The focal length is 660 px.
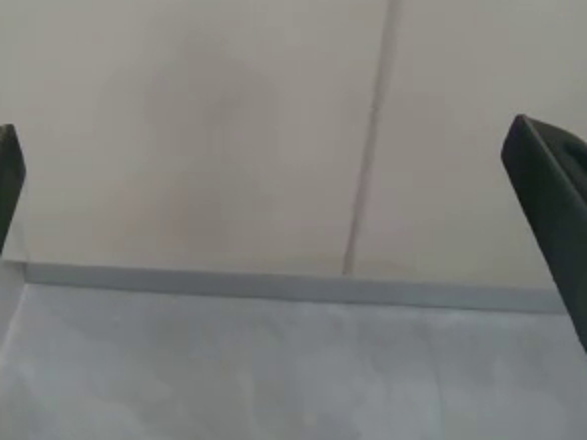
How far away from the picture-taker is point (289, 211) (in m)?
0.734

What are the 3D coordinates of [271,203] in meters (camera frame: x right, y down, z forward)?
(-0.027, -0.019, 0.723)

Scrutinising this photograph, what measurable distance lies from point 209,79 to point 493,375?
0.527 m

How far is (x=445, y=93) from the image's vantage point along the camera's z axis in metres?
0.630

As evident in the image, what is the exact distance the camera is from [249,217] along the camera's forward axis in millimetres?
737

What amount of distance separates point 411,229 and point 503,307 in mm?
249

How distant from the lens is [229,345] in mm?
852

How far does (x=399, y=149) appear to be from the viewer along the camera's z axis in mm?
677

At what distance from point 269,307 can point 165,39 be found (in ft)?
1.431

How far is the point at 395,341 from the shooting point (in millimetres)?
882

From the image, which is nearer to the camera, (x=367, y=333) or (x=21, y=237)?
(x=21, y=237)

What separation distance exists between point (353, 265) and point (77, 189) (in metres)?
0.336

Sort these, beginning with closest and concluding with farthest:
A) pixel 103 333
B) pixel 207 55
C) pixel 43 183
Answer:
1. pixel 207 55
2. pixel 43 183
3. pixel 103 333

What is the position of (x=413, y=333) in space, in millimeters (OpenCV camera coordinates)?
(154, 148, 892)

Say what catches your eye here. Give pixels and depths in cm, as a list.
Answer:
- double doors (181, 7): 55.9 cm

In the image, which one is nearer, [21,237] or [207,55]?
[207,55]

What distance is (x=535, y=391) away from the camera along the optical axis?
0.850 m

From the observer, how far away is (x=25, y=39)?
574 millimetres
